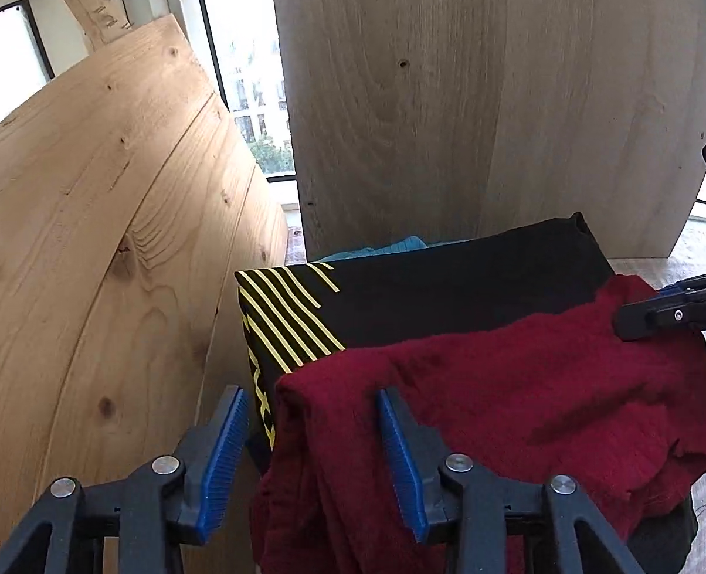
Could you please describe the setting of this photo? It is an indoor space with wooden panels around a pile of fabric, and bright windows behind.
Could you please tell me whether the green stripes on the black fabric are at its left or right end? The stripes are at the left end of the black fabric, but they are yellow rather than green.
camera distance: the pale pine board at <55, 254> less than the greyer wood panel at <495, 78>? Yep
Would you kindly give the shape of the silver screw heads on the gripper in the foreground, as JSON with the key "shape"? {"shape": "round"}
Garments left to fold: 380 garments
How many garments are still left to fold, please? There are 380 garments left to fold.
